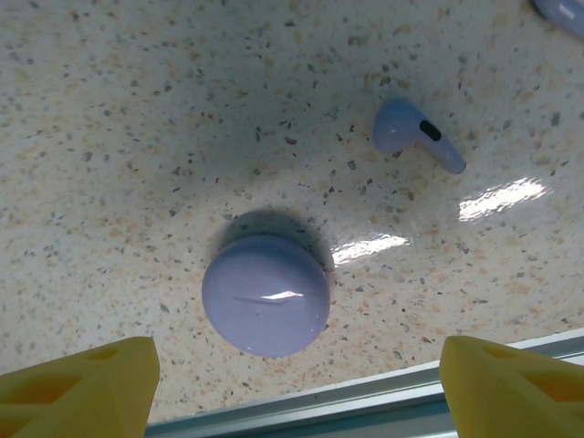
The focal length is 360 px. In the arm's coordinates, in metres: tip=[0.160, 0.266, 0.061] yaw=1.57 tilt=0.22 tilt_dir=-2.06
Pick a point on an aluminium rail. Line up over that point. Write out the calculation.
Aluminium rail: pixel (365, 401)
Where the gripper would land: (317, 283)
Gap right in the image ≈ 0.021 m
Gap up in the image ≈ -0.071 m
Image right, in the arm's axes = (cos(yaw), sin(yaw)) = (cos(1.57), sin(1.57)) = (0.001, 1.000)
Image up, in the arm's axes = (-sin(yaw), cos(yaw)) = (-1.000, 0.001)
Move = gap right × image right + gap up × image up = 0.021 × (0.001, 1.000) + (-0.071) × (-1.000, 0.001) = (0.071, 0.021) m
New position = tip + move = (0.160, 0.266) + (0.071, 0.021) = (0.231, 0.287) m
Distance to move = √(0.071² + 0.021²) = 0.074 m
Lined up already (within 0.02 m)? 0.074 ≥ 0.02, so no
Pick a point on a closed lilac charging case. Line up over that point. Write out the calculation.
Closed lilac charging case: pixel (265, 294)
Where the gripper would land: (317, 283)
Gap right in the image ≈ -0.018 m
Gap up in the image ≈ -0.003 m
Image right, in the arm's axes = (cos(yaw), sin(yaw)) = (cos(1.57), sin(1.57)) = (0.001, 1.000)
Image up, in the arm's axes = (-sin(yaw), cos(yaw)) = (-1.000, 0.001)
Move = gap right × image right + gap up × image up = -0.018 × (0.001, 1.000) + (-0.003) × (-1.000, 0.001) = (0.003, -0.018) m
New position = tip + move = (0.160, 0.266) + (0.003, -0.018) = (0.163, 0.248) m
Distance to move = √(0.003² + (-0.018)²) = 0.018 m
Lined up already (within 0.02 m)? 0.018 < 0.02, so yes
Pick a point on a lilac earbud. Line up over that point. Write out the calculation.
Lilac earbud: pixel (417, 134)
Where the gripper would land: (317, 283)
Gap right in the image ≈ 0.029 m
Gap up in the image ≈ 0.052 m
Image right, in the arm's axes = (cos(yaw), sin(yaw)) = (cos(1.57), sin(1.57)) = (0.001, 1.000)
Image up, in the arm's axes = (-sin(yaw), cos(yaw)) = (-1.000, 0.001)
Move = gap right × image right + gap up × image up = 0.029 × (0.001, 1.000) + 0.052 × (-1.000, 0.001) = (-0.052, 0.029) m
New position = tip + move = (0.160, 0.266) + (-0.052, 0.029) = (0.108, 0.295) m
Distance to move = √((-0.052)² + 0.029²) = 0.060 m
Lined up already (within 0.02 m)? 0.060 ≥ 0.02, so no
